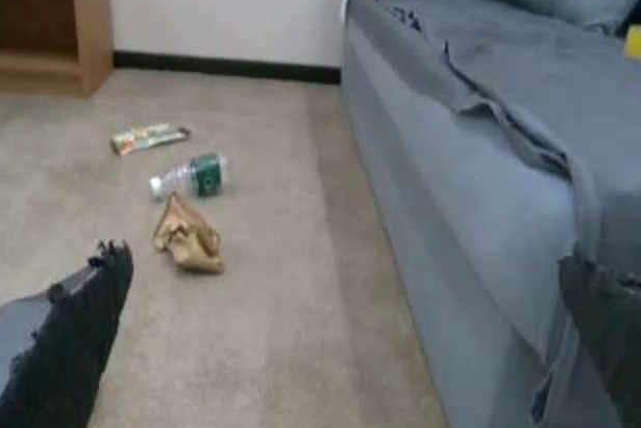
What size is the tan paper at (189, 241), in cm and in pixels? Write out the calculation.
Physical size ≈ 15.6 cm
Opposite edges: (161, 216), (223, 271)
Size in the image = sqrt((223 - 161)^2 + (271 - 216)^2) = 83 px
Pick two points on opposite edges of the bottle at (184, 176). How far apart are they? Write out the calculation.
Physical size ≈ 16.1 cm
Opposite edges: (150, 180), (226, 173)
Size in the image = sqrt((226 - 150)^2 + (180 - 173)^2) = 76 px
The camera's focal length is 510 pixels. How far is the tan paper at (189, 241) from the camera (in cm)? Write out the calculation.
Distance = focal length * physical size / size in the image = 510 * 15.6 / 83 = 95.9 cm
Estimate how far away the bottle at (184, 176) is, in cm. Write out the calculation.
Distance = focal length * physical size / size in the image = 510 * 16.1 / 76 = 108.0 cm
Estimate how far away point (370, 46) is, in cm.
112.6
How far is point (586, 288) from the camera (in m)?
0.11
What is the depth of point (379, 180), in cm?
109.4
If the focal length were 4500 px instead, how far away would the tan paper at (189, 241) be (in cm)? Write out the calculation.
Distance = focal length * physical size / size in the image = 4500 * 15.6 / 83 = 845.8 cm
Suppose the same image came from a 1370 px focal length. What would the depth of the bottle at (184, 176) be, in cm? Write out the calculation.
Distance = focal length * physical size / size in the image = 1370 * 16.1 / 76 = 290.2 cm
